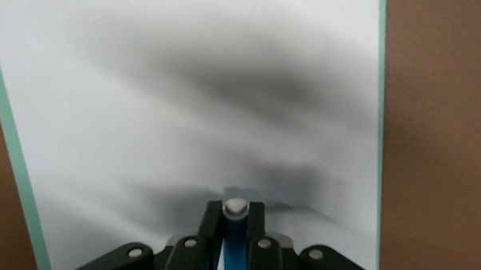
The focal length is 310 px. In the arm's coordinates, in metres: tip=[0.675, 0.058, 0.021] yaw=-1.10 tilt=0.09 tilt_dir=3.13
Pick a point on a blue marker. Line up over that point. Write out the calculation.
Blue marker: pixel (236, 256)
Where the gripper would land: (237, 222)
Offset right in the picture ≈ 0.001 m
Offset up in the picture ≈ -0.009 m
Picture right, in the arm's axes = (cos(yaw), sin(yaw)) = (cos(-1.10), sin(-1.10)) = (0.454, -0.891)
Picture up, in the arm's axes = (-sin(yaw), cos(yaw)) = (0.891, 0.454)
Move = offset right · picture right + offset up · picture up = 0.001 · (0.454, -0.891) + (-0.009) · (0.891, 0.454) = (-0.008, -0.005) m
Goal = tip + move = (0.675, 0.058) + (-0.008, -0.005) = (0.667, 0.053) m
Distance to move = √((-0.008)² + (-0.005)²) = 0.009 m
Already lined up (within 0.02 m)? 0.009 < 0.02, so yes
